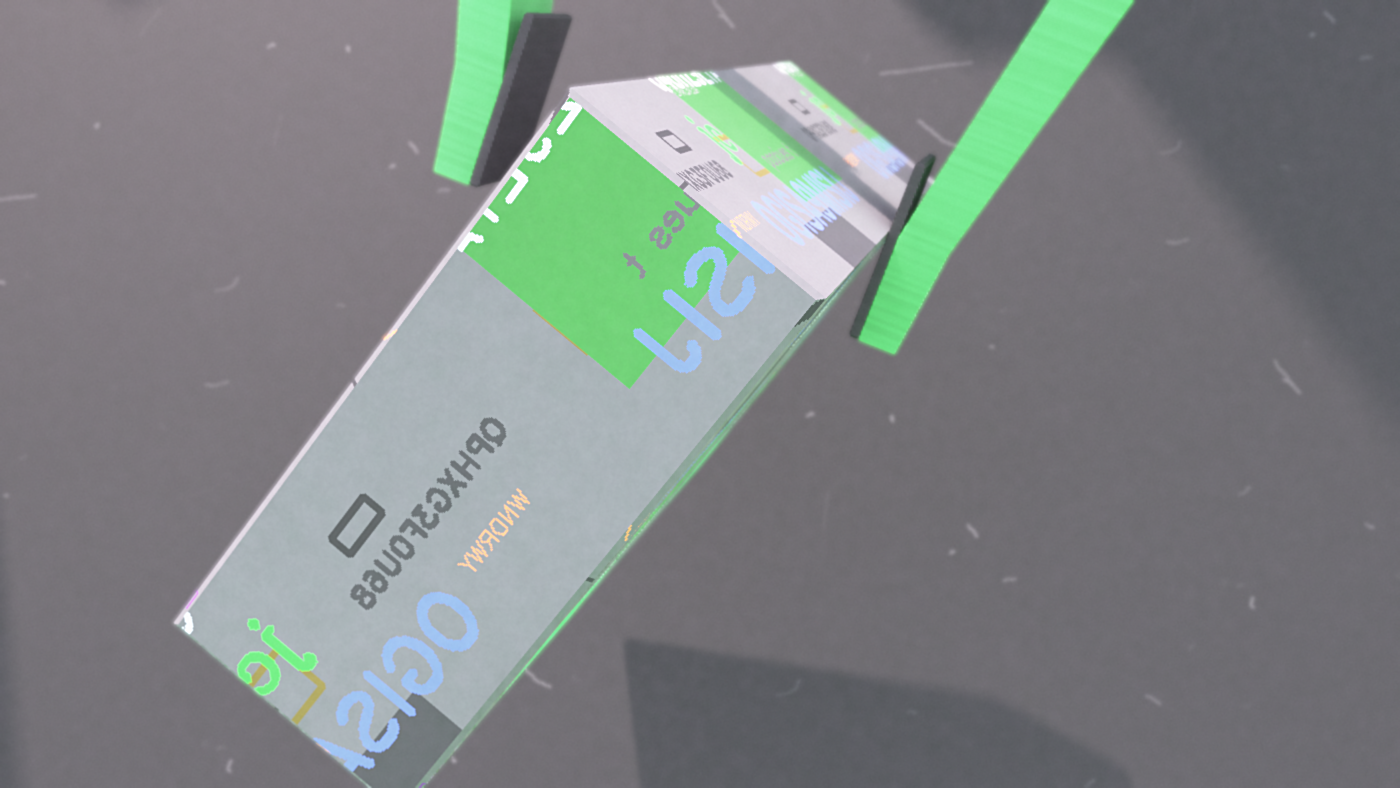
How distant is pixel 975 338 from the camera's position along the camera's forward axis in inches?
17.34

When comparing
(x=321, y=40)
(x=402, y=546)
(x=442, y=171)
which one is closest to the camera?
(x=402, y=546)

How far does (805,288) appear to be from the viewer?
211 millimetres

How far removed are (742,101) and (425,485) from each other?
9.7 centimetres

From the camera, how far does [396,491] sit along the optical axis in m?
0.226

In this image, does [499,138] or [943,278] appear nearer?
[499,138]

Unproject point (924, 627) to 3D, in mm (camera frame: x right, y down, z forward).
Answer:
(52, 54, 419)

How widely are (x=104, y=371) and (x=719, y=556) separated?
6.10 inches

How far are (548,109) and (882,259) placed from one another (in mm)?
194

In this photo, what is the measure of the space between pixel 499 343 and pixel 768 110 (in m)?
0.098

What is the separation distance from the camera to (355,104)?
0.458 metres

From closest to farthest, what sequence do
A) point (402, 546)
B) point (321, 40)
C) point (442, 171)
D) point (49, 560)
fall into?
1. point (402, 546)
2. point (442, 171)
3. point (49, 560)
4. point (321, 40)

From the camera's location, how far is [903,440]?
43.3 centimetres

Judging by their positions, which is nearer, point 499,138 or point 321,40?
point 499,138

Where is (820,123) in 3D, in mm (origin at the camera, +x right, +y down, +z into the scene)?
(22, -49, 331)

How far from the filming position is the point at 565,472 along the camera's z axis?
0.221 metres

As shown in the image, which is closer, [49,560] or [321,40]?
[49,560]

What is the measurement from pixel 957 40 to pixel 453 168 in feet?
0.683

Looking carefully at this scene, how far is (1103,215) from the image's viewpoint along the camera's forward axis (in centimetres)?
45.0

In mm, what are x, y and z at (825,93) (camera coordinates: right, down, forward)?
(26, -62, 373)

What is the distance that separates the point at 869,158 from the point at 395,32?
0.576 ft

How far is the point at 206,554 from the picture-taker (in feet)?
1.388

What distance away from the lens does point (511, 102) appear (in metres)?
0.293
